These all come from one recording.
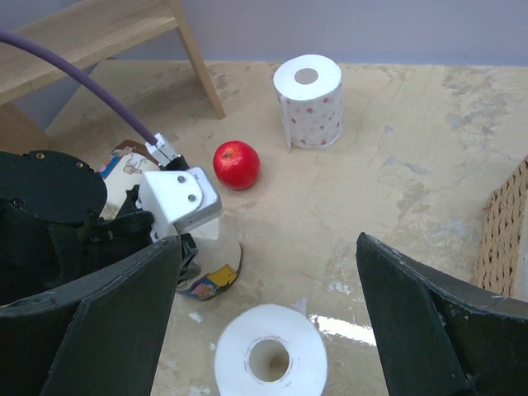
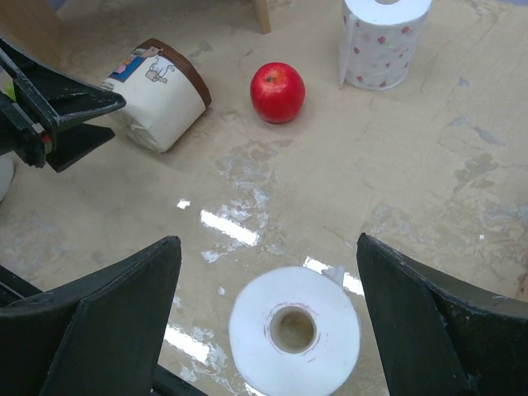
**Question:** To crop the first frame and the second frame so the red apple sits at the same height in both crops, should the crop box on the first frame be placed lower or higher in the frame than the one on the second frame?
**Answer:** Lower.

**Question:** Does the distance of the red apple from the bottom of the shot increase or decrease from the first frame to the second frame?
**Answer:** Increase.

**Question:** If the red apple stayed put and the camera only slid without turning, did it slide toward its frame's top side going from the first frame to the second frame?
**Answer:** No.

